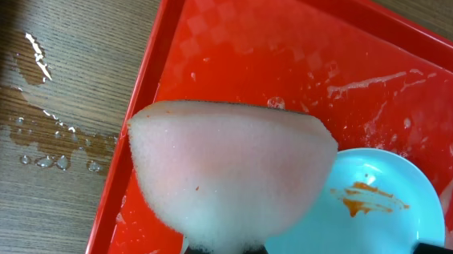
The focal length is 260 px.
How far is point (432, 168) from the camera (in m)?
0.25
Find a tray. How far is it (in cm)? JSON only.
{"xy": [316, 54], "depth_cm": 21.1}
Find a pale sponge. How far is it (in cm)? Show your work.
Location: (233, 161)
Endpoints: (178, 102), (290, 225)
Apparent size = √((290 - 178)² + (225 - 102)²) = 166 px
Physical size ≈ 5.1 cm
Depth = focal length × physical size / apparent size = 260 × 5.1 / 166 = 8.0 cm
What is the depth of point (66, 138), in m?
0.18
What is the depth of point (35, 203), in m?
0.18
